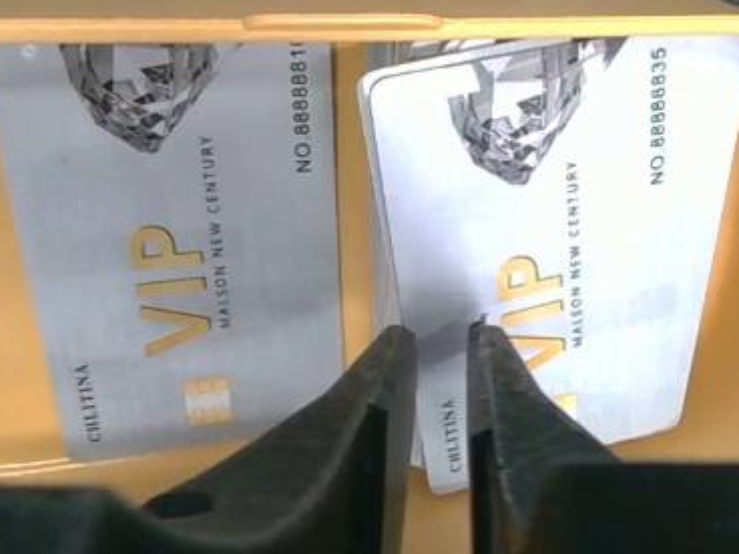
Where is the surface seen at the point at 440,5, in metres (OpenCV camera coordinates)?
(0.010, -0.037, 0.117)

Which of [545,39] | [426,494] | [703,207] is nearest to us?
[545,39]

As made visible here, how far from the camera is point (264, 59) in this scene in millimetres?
147

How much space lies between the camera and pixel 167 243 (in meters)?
0.160

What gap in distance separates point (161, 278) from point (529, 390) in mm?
80

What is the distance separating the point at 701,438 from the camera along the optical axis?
174mm

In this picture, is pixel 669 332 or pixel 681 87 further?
pixel 669 332

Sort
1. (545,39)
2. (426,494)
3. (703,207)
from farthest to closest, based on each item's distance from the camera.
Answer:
1. (426,494)
2. (703,207)
3. (545,39)

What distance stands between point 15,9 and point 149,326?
0.236ft

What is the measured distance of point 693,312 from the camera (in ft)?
0.539

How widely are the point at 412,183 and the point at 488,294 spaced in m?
0.026

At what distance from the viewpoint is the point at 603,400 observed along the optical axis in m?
0.170

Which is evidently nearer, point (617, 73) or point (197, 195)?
point (617, 73)

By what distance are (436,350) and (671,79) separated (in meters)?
0.062

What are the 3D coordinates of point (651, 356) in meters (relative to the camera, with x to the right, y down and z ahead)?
(0.056, 0.016, 0.167)

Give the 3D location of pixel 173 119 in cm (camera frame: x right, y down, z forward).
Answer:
(-3.2, -2.6, 15.0)

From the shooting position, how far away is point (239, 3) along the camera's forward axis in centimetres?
11.4

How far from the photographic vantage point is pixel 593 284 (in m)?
0.155

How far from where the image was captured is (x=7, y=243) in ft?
0.511

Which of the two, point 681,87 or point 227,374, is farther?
point 227,374

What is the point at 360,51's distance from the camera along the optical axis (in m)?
0.150

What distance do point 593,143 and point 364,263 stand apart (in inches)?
2.02

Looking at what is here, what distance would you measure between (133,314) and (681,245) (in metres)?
0.101
